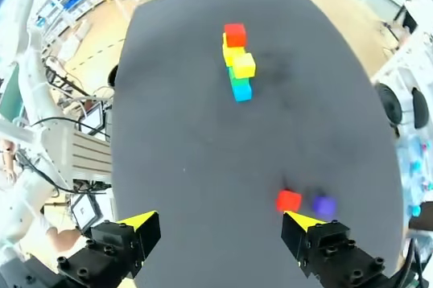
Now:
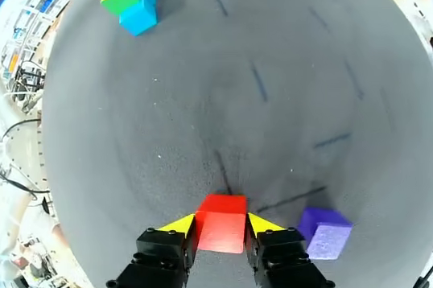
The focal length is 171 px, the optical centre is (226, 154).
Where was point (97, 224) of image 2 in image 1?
[186, 215]
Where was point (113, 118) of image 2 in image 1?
[224, 148]
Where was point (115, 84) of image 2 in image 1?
[224, 128]
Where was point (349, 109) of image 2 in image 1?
[334, 157]
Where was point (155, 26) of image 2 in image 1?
[252, 99]
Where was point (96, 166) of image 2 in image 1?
[201, 174]
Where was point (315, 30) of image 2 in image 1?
[323, 120]
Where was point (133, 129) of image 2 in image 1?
[239, 156]
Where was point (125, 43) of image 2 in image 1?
[228, 103]
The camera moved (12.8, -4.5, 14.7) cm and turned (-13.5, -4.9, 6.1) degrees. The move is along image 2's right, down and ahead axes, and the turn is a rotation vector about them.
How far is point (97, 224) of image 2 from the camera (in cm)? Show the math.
Same point in image 1: (186, 215)
Lens distortion: too large to triangulate
Depth by eye ≈ 15.7 cm
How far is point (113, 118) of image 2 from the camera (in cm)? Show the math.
Same point in image 1: (224, 148)
Lens distortion: too large to triangulate
Depth by eye ≈ 14.0 cm
